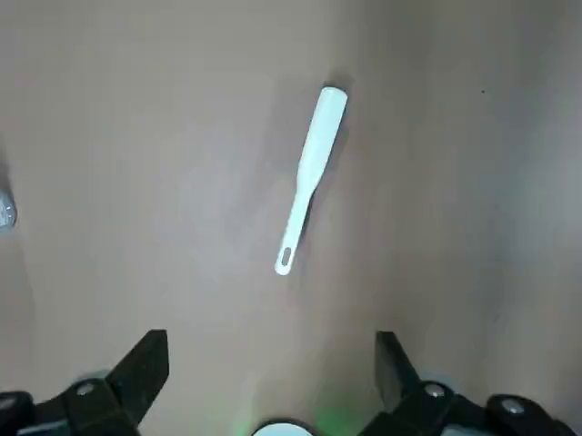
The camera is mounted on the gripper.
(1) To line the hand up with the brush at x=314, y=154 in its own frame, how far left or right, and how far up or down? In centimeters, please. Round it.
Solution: 3 centimeters to the right and 10 centimeters up
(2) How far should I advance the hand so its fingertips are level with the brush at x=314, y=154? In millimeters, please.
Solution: 367 millimeters
